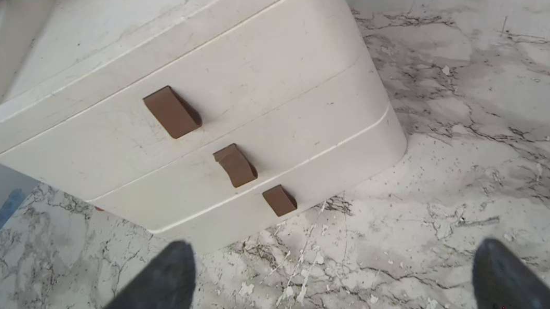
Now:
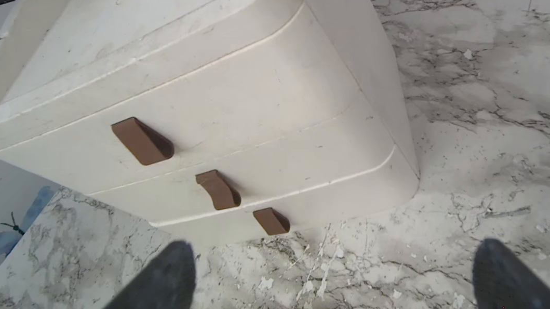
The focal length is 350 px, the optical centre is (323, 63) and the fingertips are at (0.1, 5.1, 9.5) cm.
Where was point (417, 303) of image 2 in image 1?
[393, 307]
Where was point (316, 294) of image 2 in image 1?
[296, 299]
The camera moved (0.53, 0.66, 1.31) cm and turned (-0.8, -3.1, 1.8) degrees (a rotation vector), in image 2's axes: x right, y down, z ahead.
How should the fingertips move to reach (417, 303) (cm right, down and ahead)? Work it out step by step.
In image 1: (393, 307)
Lens distortion: small
With the camera's turn undone = (393, 307) rotated by (0.8, 3.1, -1.8) degrees = (420, 300)
Parallax in x = 420 - 417 = 3 px, too small to triangulate
Depth ≈ 27.9 cm
Right of the camera ≈ 7.5 cm
Down from the camera ≈ 17.9 cm
Offset = (right, down, depth) - fingertips = (7.5, 17.9, 27.9) - (0.1, 5.1, 9.5) = (7.4, 12.8, 18.4) cm
Is that point where the fingertips would close? no
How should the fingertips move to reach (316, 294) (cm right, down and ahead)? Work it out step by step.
In image 1: (296, 299)
Lens distortion: small
With the camera's turn undone = (296, 299) rotated by (0.8, 3.1, -1.8) degrees = (322, 292)
Parallax in x = 322 - 316 = 6 px, too small to triangulate
Depth ≈ 31.6 cm
Right of the camera ≈ -0.7 cm
Down from the camera ≈ 19.5 cm
Offset = (right, down, depth) - fingertips = (-0.7, 19.5, 31.6) - (0.1, 5.1, 9.5) = (-0.8, 14.4, 22.1) cm
Is that point where the fingertips would close? no
